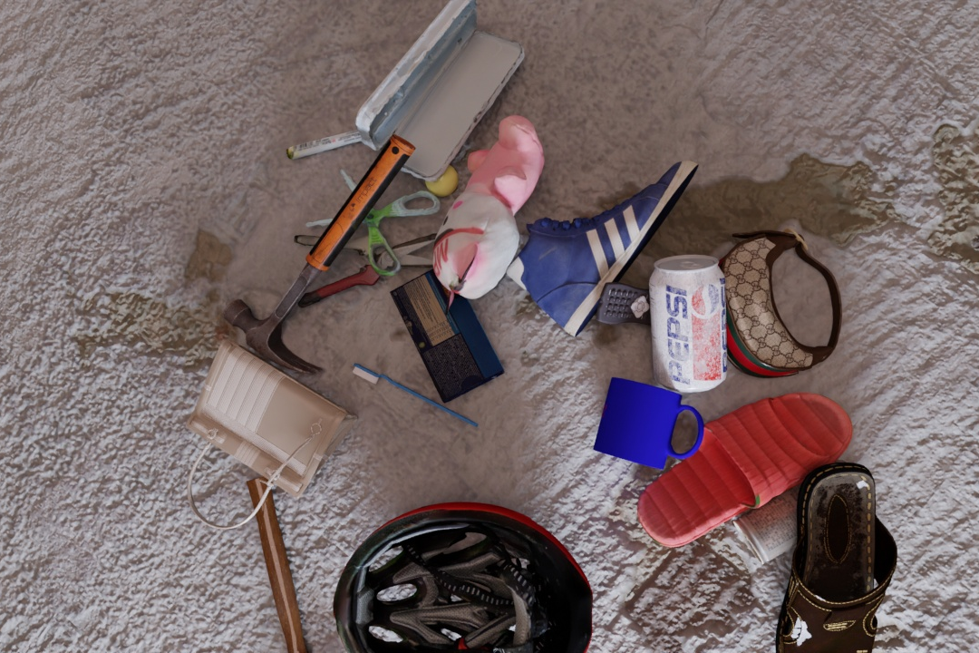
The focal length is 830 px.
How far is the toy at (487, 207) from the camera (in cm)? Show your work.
Edge pixels: (525, 117), (452, 295)
Physical size parallel to the image plane ≈ 21.6 cm
Size in the image = sqrt((525 - 452)^2 + (295 - 117)^2) = 192 px
Distance = focal length * physical size / size in the image = 830 * 21.6 / 192 = 93.4 cm
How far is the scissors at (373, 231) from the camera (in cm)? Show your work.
Edge pixels: (307, 226), (439, 201)
Physical size parallel to the image plane ≈ 16.3 cm
Size in the image = sqrt((439 - 307)^2 + (226 - 201)^2) = 134 px
Distance = focal length * physical size / size in the image = 830 * 16.3 / 134 = 101.0 cm
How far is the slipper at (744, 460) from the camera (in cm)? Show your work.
Edge pixels: (637, 513), (843, 409)
Physical size parallel to the image plane ≈ 24.9 cm
Size in the image = sqrt((843 - 637)^2 + (513 - 409)^2) = 231 px
Distance = focal length * physical size / size in the image = 830 * 24.9 / 231 = 89.5 cm
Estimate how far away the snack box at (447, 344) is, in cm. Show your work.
Edge pixels: (418, 276), (474, 388)
Physical size parallel to the image plane ≈ 14.9 cm
Size in the image = sqrt((474 - 418)^2 + (388 - 276)^2) = 125 px
Distance = focal length * physical size / size in the image = 830 * 14.9 / 125 = 98.9 cm
